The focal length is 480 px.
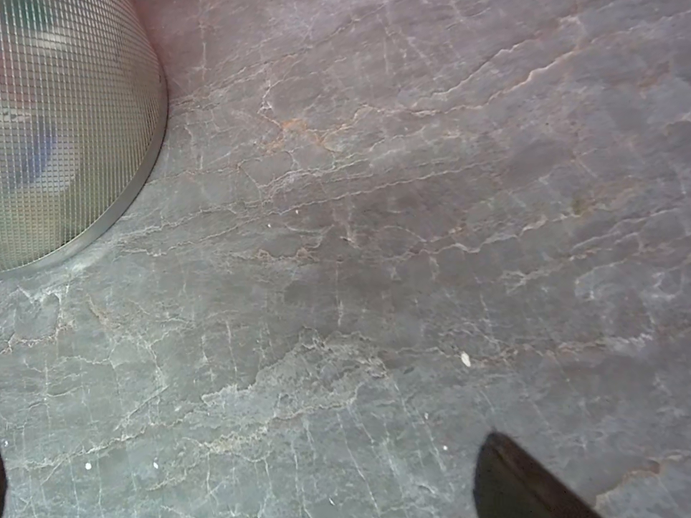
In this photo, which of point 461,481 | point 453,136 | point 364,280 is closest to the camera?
point 461,481

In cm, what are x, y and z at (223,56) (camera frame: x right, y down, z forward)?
(-8.7, -13.6, 32.6)

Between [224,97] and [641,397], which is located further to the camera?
[224,97]

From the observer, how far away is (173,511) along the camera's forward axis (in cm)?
24.7

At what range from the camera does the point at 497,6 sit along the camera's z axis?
32.9 centimetres

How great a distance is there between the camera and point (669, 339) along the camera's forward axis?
0.888 feet

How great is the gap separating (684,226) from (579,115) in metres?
0.07

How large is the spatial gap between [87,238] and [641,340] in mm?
296

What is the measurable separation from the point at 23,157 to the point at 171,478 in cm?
17.0

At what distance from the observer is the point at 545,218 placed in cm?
28.8

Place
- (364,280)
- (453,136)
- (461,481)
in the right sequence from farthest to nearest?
(453,136) > (364,280) > (461,481)

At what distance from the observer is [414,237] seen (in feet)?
0.94

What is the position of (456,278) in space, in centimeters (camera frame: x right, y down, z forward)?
(5.5, 0.8, 27.9)

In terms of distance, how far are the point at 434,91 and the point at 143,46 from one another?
7.31 inches

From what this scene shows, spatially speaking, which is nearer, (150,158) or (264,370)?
(264,370)

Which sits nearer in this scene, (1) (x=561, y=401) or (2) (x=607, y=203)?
(1) (x=561, y=401)

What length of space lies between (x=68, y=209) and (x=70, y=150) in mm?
40

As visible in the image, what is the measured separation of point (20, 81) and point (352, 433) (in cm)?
22.3

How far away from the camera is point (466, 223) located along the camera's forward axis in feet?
0.94

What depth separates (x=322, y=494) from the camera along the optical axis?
0.821 ft

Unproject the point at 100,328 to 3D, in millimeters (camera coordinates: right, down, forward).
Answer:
(-145, 40, 271)

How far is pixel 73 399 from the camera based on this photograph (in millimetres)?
260

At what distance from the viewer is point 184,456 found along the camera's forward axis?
0.25 m
